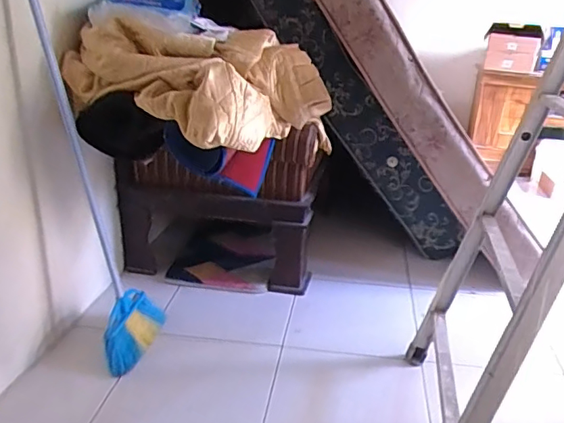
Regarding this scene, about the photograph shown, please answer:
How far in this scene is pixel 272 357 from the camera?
1.445m

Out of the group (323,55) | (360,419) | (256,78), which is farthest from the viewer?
(323,55)

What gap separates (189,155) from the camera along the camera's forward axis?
136.0 cm

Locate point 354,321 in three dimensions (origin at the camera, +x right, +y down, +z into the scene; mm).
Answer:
(228, 347, 1605)

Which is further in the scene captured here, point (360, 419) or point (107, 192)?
point (107, 192)

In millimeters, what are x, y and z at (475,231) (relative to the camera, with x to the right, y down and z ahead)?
(471, 49, 1236)

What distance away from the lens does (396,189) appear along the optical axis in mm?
1863

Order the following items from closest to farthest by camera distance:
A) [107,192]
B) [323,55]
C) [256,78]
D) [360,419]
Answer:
[360,419] → [256,78] → [107,192] → [323,55]

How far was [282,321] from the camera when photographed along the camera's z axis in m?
1.593

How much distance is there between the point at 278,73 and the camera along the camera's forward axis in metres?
1.432

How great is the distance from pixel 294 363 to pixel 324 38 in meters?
1.019

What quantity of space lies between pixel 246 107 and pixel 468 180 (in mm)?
751

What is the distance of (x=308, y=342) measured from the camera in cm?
151.9

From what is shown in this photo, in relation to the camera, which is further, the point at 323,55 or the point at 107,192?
the point at 323,55

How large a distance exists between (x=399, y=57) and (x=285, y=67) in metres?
0.342

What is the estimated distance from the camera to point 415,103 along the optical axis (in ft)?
5.032

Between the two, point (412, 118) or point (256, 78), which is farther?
point (412, 118)

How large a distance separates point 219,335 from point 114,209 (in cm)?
50.3

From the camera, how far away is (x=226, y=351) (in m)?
1.454

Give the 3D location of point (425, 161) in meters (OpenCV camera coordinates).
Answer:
(0.445, -0.155, 1.588)

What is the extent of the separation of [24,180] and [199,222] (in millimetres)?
665

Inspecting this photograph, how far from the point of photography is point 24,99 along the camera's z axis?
3.997 ft

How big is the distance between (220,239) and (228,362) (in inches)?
19.78
